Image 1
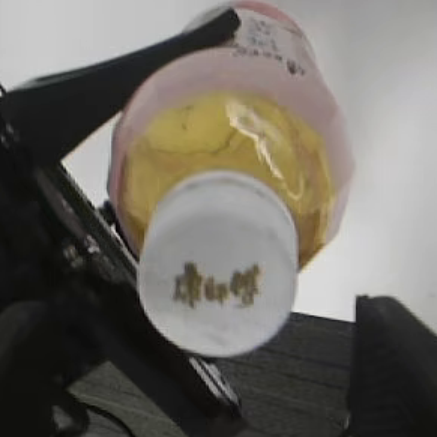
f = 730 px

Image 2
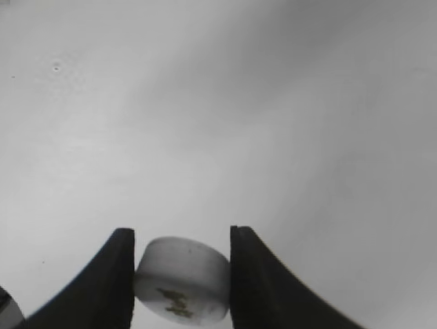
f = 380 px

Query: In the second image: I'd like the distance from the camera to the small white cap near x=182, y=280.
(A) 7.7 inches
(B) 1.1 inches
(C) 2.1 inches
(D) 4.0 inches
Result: D
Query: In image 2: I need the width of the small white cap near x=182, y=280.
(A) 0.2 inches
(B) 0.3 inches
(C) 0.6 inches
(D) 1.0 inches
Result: D
